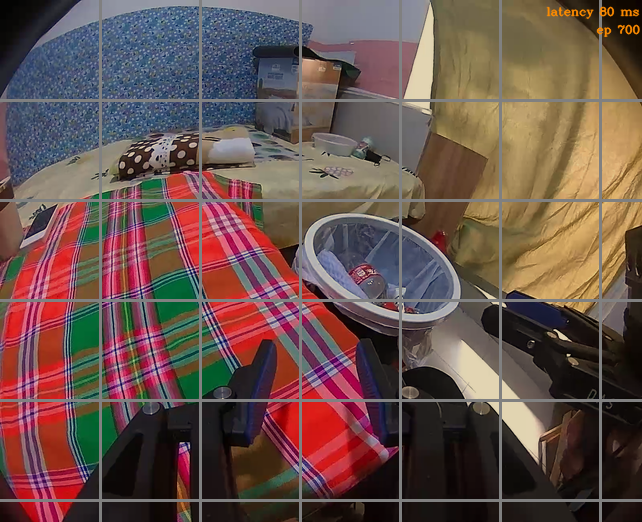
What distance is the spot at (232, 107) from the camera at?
1.151 metres
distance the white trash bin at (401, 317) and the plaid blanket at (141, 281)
0.290 metres
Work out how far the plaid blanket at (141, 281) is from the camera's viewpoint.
0.218 metres
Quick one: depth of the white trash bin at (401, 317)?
0.261 metres
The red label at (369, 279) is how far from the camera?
0.369 metres
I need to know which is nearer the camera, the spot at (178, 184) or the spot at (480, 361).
the spot at (178, 184)
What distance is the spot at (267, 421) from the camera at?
0.153 metres
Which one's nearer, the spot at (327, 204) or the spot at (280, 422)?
the spot at (280, 422)
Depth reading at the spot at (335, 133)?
1.306 metres
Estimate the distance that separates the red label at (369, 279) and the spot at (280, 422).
0.260 metres
